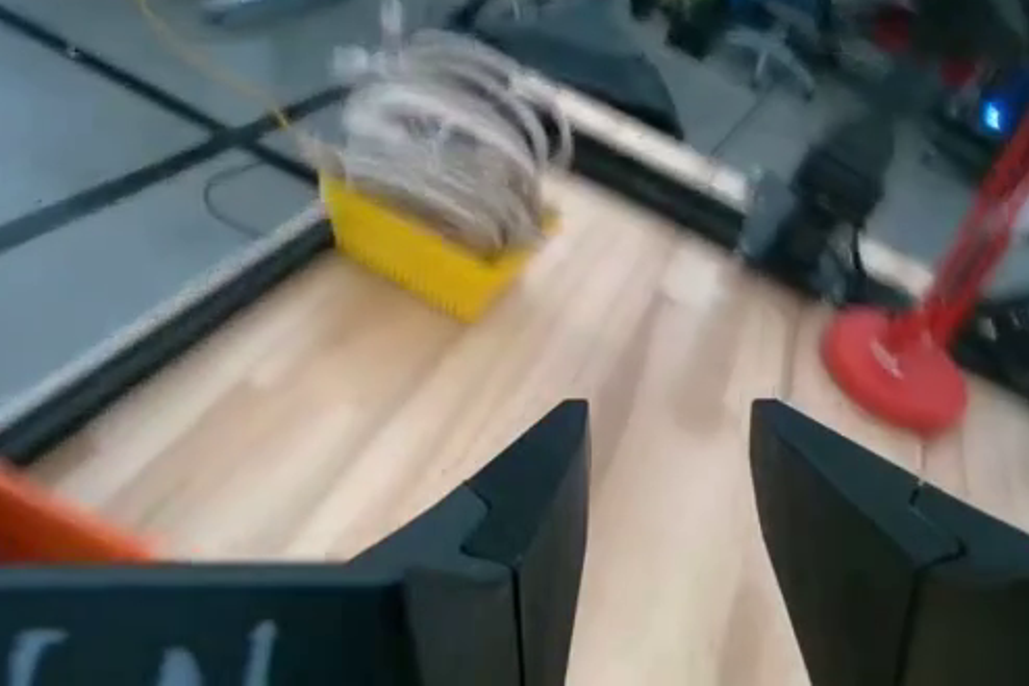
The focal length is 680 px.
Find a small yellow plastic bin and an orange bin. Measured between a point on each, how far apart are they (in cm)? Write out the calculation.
Small yellow plastic bin: pixel (453, 278), depth ≈ 51.6 cm
Orange bin: pixel (28, 528), depth ≈ 28.8 cm
Gap in the image plane ≈ 17.7 cm
Depth gap = 51.6 − 28.8 = 22.8 cm
Total distance = √(gap in the image plane² + depth gap²) = √(17.7² + 22.8²) = 28.9 cm
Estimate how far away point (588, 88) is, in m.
1.37
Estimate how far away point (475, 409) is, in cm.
47.9
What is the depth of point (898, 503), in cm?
7.0
